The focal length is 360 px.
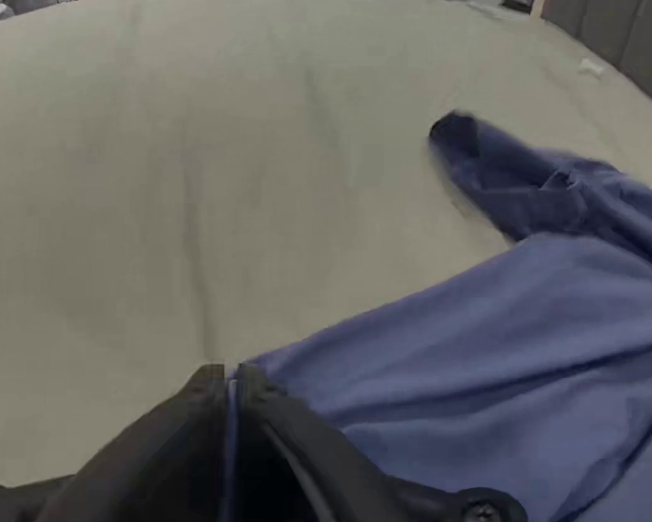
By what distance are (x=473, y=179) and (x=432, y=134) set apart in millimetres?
59

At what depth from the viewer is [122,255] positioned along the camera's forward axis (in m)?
0.160

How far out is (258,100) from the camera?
26.2 centimetres

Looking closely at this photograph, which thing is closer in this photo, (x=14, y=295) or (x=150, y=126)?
(x=14, y=295)

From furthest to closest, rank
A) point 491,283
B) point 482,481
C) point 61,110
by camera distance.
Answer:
point 61,110
point 491,283
point 482,481

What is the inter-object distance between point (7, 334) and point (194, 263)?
0.102 meters

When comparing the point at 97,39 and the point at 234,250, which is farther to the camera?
the point at 97,39

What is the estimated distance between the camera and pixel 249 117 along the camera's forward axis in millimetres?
246

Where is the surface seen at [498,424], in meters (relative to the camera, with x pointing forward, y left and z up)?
(0.134, -0.075, -0.068)

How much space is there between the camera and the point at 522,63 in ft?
1.530

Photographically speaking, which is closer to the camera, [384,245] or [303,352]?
[303,352]

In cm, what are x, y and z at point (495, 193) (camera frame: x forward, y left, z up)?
(21.8, -11.2, 4.0)

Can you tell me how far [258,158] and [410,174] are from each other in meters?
0.103

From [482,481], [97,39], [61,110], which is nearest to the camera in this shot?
[482,481]

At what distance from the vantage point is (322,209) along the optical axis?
20.4cm

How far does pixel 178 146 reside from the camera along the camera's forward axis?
216 mm

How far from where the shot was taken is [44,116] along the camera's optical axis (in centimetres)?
21.6

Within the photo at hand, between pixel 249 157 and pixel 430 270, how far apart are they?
13.0 cm

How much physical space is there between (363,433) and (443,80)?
0.356m

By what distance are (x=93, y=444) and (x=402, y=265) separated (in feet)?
0.549

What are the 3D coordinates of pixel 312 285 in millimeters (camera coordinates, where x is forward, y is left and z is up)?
(174, 6, -12)

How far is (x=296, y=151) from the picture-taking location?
0.756 feet

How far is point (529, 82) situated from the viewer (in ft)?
1.363
